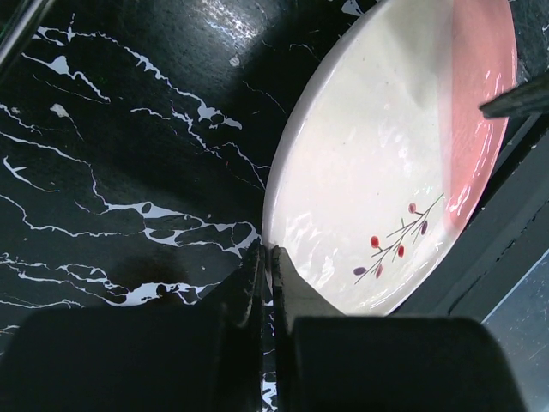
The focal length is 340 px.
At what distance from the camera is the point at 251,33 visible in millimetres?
173

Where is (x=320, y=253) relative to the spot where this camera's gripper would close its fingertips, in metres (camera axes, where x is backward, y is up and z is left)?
(-0.023, -0.004, -0.025)

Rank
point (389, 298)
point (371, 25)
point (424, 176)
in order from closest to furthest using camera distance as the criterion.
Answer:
point (371, 25) < point (424, 176) < point (389, 298)

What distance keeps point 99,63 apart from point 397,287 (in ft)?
0.76

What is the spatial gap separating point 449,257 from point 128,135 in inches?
10.92

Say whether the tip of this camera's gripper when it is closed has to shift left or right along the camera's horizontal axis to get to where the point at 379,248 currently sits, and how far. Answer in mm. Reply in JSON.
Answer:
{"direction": "right", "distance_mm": 67}

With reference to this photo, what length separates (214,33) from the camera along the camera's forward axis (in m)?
0.17

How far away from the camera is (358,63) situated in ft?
0.43

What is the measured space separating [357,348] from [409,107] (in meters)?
0.16

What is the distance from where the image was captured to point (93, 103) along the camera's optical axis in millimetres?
165

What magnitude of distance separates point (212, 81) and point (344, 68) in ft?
0.26

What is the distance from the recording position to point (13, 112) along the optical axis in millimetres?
157

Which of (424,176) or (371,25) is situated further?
(424,176)

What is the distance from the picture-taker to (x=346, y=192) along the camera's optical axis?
16.5 cm

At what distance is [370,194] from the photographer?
17.9cm

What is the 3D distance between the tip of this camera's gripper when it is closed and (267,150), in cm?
7.8

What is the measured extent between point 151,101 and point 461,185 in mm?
212

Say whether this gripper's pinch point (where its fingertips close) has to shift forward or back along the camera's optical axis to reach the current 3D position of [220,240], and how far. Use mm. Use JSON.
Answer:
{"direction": "forward", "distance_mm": 72}

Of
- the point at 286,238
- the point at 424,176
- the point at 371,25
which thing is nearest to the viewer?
the point at 371,25

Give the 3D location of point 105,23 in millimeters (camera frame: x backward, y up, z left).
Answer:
(-153, 86, 79)

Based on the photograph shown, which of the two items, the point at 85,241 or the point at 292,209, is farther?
the point at 85,241

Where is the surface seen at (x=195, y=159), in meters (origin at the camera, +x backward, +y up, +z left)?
(-0.193, 0.029, 0.046)

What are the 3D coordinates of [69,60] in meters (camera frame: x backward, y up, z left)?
(-0.154, 0.069, 0.097)

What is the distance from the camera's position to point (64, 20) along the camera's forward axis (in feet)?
0.48

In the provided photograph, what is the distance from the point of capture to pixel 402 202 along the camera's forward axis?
203mm

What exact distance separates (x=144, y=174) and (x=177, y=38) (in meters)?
0.07

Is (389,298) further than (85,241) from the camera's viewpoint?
Yes
